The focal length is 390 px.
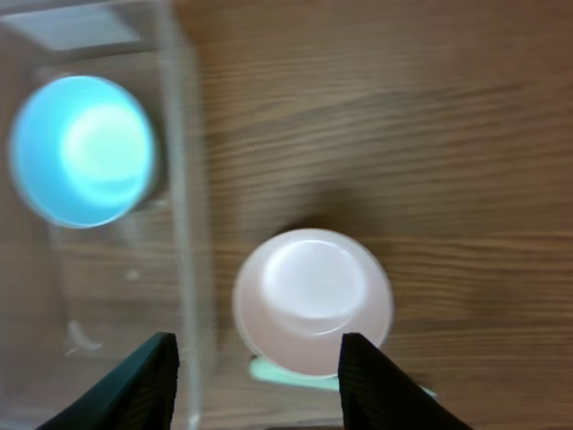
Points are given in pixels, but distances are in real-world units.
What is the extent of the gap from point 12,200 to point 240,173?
196mm

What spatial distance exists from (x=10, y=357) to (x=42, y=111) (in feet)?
0.69

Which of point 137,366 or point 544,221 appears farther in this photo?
point 544,221

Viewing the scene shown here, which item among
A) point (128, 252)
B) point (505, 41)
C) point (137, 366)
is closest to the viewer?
point (137, 366)

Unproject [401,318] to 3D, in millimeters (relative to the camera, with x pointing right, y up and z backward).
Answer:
(99, -90, -347)

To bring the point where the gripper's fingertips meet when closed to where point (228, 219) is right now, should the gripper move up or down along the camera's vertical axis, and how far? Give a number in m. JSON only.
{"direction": "up", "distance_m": 0.031}

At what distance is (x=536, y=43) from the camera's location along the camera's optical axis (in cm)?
31.6

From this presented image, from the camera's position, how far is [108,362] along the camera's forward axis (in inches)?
14.85

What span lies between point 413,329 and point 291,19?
0.28 metres

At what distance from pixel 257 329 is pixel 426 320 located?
5.80 inches

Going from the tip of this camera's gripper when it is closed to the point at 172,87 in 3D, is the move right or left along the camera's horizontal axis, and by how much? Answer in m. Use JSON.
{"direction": "left", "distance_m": 0.067}

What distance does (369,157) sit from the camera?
1.100 ft

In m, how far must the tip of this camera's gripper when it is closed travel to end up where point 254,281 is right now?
0.23

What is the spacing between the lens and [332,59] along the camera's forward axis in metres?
0.33

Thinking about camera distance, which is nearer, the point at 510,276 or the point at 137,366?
the point at 137,366

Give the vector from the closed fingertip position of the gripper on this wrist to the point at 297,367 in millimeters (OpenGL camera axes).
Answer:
(17, -86, -214)

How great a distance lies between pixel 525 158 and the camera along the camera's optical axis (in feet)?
1.07

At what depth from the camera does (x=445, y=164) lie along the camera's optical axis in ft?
1.08

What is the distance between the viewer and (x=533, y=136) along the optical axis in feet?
1.06

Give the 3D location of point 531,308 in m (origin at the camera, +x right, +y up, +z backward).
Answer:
(0.201, -0.077, -0.337)

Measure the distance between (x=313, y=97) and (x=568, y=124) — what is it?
199mm

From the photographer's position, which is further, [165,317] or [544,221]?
[165,317]

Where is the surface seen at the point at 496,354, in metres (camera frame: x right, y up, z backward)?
(0.176, -0.118, -0.343)

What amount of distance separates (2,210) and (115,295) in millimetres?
127

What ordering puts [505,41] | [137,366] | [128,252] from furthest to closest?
[128,252], [505,41], [137,366]

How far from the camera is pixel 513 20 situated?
31.5 centimetres

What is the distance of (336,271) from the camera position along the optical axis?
1.111 feet
